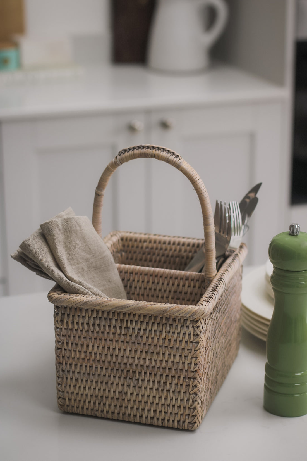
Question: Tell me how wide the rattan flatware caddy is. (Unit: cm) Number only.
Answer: 20.5

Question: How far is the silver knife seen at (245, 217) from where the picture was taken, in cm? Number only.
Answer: 103.6

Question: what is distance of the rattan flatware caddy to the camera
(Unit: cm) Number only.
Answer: 90.5

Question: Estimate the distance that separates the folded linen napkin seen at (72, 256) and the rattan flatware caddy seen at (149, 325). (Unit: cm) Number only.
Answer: 12.9

